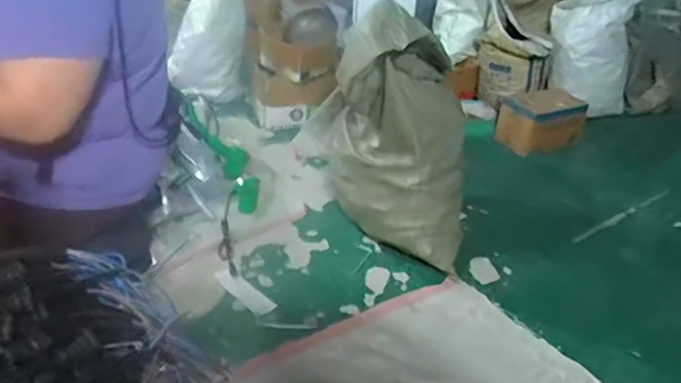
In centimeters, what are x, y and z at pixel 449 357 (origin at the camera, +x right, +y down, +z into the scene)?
(29.7, 45.2, 154.0)

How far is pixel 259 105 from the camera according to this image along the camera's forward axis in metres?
2.54

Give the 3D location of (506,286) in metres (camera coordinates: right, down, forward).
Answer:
(0.525, 0.298, 1.775)

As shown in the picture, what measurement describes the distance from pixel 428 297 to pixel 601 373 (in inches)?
19.53

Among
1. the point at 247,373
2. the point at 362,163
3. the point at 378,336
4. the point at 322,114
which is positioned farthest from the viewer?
the point at 322,114

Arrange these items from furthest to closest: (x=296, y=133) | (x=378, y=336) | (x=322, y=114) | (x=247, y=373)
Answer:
(x=296, y=133)
(x=322, y=114)
(x=378, y=336)
(x=247, y=373)

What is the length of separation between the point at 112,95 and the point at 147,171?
0.17 m

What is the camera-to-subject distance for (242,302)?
1601mm

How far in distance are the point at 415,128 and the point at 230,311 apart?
0.72 m

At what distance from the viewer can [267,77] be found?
2447mm

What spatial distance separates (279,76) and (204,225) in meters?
0.81

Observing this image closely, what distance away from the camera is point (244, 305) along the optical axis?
1.59 meters

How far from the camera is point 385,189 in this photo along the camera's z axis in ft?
5.67

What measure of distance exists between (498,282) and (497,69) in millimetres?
1317

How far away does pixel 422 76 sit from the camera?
1737 millimetres

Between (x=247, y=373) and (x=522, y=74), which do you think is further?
(x=522, y=74)

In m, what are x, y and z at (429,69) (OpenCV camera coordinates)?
(0.280, -0.383, 1.767)

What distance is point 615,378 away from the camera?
148.2 cm

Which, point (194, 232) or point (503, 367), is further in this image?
point (194, 232)

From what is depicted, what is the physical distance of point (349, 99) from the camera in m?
1.56

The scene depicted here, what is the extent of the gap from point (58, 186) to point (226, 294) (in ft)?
2.52

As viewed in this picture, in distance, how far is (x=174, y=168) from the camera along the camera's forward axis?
182.0 centimetres

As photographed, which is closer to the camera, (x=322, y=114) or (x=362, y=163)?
(x=362, y=163)
